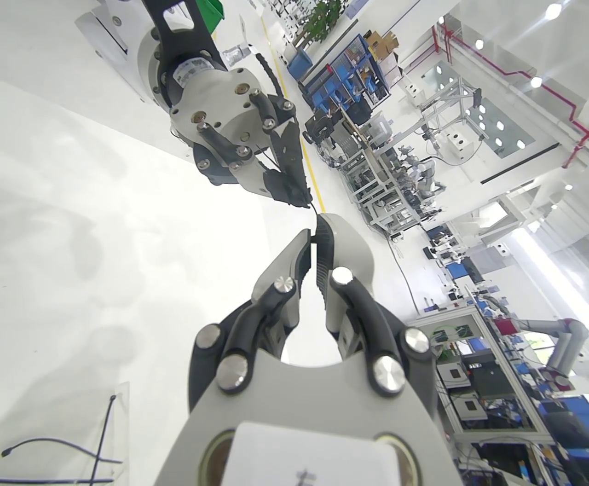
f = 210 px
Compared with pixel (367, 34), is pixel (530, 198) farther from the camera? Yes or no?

yes

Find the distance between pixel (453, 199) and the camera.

6.50 m

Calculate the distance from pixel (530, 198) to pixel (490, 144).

2.02 m

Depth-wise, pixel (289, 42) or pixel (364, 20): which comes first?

pixel (364, 20)

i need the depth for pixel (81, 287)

0.27 m

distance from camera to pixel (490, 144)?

6.02 m

